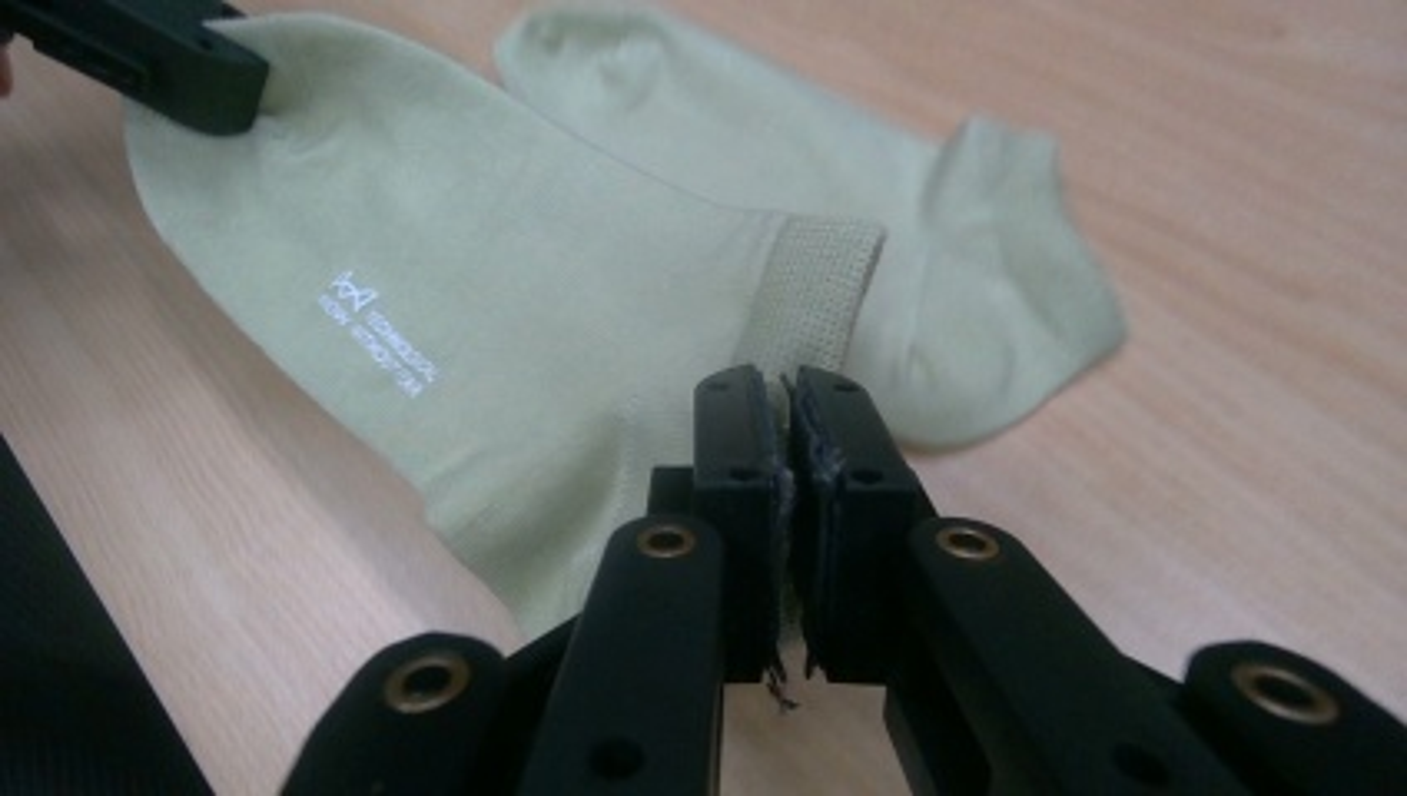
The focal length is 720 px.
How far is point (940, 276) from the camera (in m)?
0.193
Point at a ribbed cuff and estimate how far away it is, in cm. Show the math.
Location: (814, 276)
Opposite edges: (782, 374), (834, 220)
Size in pixels = √((834 - 782)² + (374 - 220)²) = 163 px
True size ≈ 2.6 cm
Depth = focal length · true size / size in pixels = 720 · 2.6 / 163 = 11.5 cm
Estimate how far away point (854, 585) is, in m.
0.078
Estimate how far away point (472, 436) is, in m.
0.117
